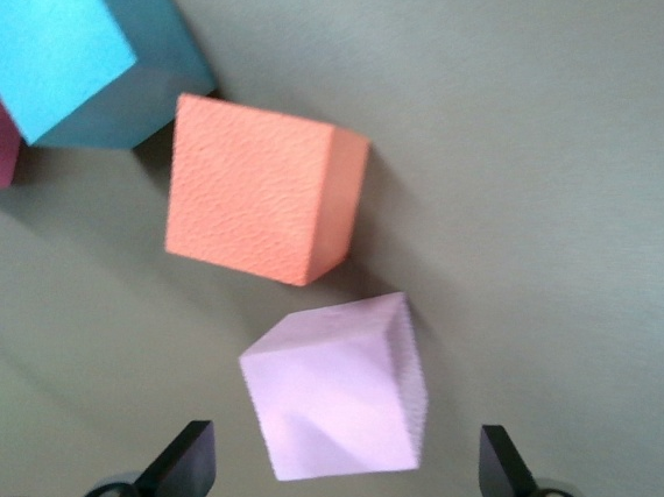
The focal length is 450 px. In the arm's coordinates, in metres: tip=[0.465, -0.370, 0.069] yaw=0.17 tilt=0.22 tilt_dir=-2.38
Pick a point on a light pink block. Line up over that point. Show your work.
Light pink block: pixel (339, 400)
Going straight down, the gripper lands at: (357, 426)
Gap right in the picture ~ -0.007 m
Gap up in the picture ~ 0.010 m
Picture right, in the arm's axes = (cos(yaw), sin(yaw)) = (cos(0.17), sin(0.17)) = (0.986, 0.169)
Picture up, in the arm's axes = (-sin(yaw), cos(yaw)) = (-0.169, 0.986)
Move = gap right * picture right + gap up * picture up = -0.007 * (0.986, 0.169) + 0.010 * (-0.169, 0.986) = (-0.009, 0.009) m
New position = tip + move = (0.465, -0.370) + (-0.009, 0.009) = (0.456, -0.361) m
Length of the move = sqrt((-0.009)**2 + 0.009**2) = 0.013 m
Already lined up (within 0.02 m)? 0.013 < 0.02, so yes
